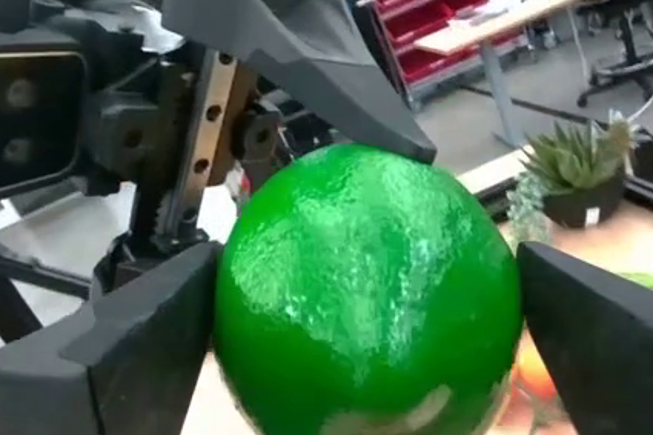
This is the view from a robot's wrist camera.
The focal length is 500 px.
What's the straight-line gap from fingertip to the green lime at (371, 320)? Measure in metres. 0.031 m
